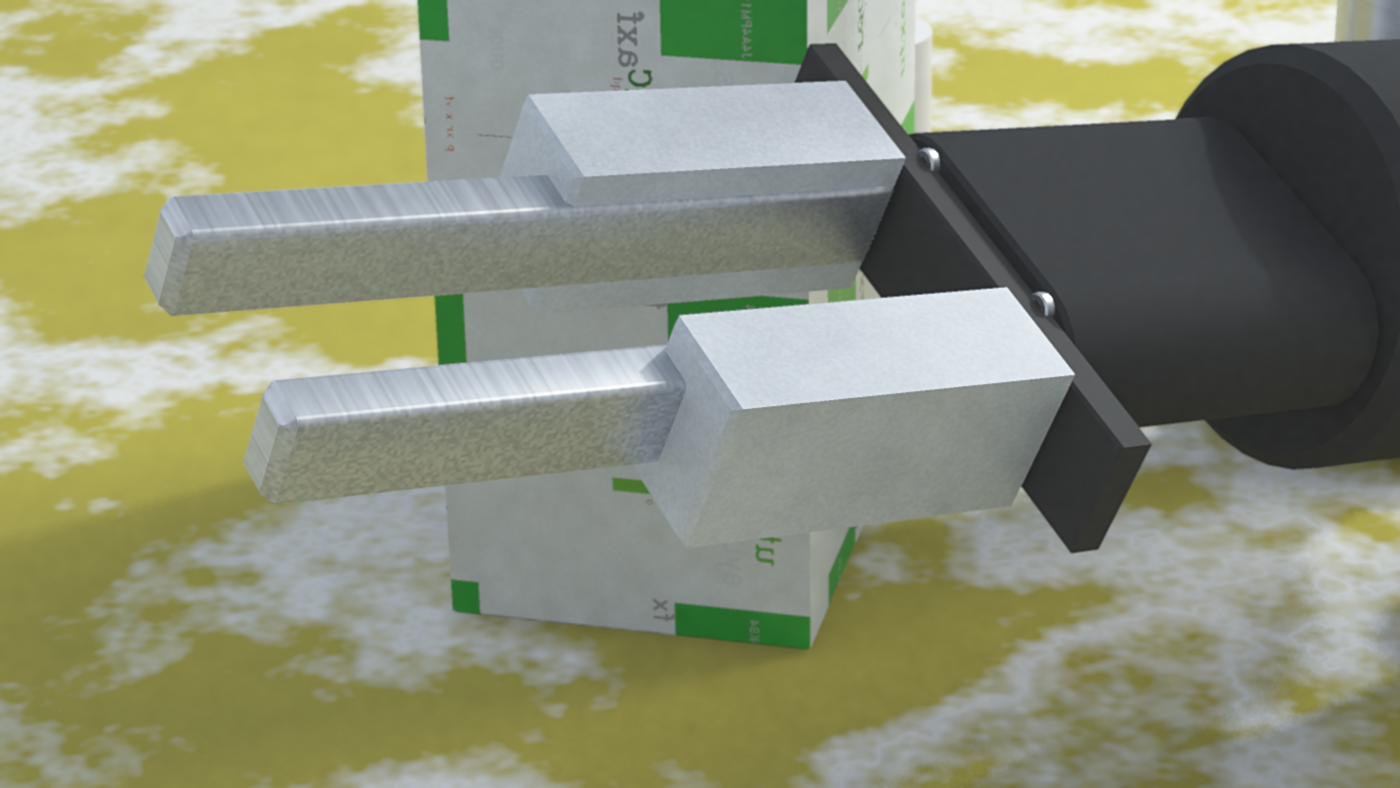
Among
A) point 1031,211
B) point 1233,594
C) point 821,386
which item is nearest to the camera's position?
point 821,386

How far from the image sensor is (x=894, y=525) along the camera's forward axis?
636 mm

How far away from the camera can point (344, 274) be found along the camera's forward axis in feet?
1.497

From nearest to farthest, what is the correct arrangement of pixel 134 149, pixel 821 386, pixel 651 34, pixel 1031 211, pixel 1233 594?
pixel 821 386, pixel 1031 211, pixel 651 34, pixel 1233 594, pixel 134 149

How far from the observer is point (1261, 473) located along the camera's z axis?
0.653 m

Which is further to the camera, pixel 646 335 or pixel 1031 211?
pixel 646 335

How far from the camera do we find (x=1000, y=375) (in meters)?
0.460

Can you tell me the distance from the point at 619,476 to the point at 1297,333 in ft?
0.452

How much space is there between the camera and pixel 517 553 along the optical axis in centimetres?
59.9

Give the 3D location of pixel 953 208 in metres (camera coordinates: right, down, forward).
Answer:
(0.038, -0.028, 0.494)

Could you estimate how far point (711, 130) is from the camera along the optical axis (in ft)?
1.593

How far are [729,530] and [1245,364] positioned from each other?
91mm

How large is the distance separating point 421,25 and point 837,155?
99 mm

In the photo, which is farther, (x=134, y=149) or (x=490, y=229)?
(x=134, y=149)

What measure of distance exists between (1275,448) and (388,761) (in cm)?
15.8

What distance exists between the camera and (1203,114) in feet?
1.772

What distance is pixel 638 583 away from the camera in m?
0.595

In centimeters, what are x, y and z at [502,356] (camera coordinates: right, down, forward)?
(-3.5, -0.7, 58.2)

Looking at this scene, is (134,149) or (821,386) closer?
(821,386)

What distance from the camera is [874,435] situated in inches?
17.87

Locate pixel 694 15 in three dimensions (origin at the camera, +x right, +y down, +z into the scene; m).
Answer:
(-0.001, -0.062, 0.546)

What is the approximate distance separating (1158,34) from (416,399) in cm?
49.5

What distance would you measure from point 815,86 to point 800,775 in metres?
0.122
